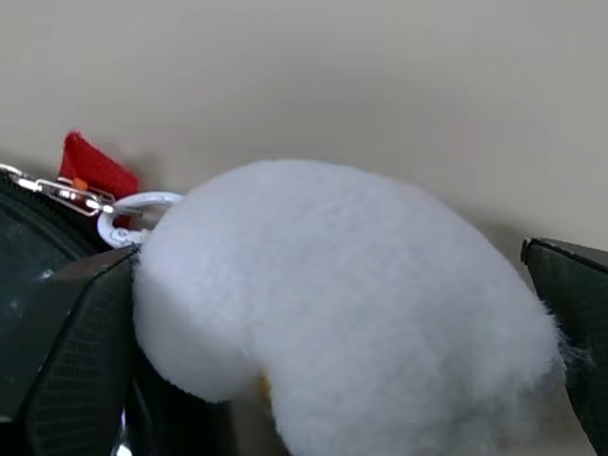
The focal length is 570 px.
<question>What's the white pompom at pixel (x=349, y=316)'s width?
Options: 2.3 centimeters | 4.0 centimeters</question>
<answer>4.0 centimeters</answer>
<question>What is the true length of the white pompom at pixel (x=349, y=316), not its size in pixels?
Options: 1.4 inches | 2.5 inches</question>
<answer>2.5 inches</answer>
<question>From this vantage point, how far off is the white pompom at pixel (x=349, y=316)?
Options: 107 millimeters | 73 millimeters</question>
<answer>73 millimeters</answer>
